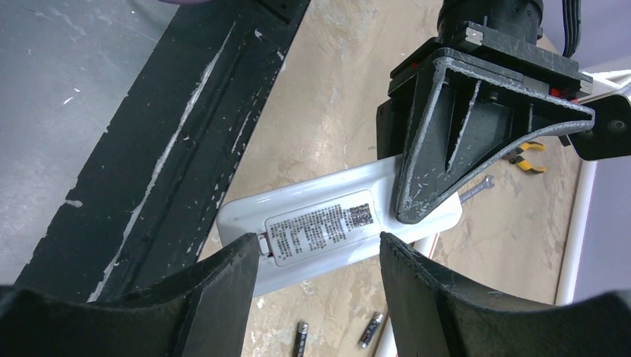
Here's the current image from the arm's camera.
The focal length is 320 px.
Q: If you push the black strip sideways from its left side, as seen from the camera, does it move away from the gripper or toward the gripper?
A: toward the gripper
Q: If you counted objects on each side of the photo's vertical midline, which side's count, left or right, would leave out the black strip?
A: right
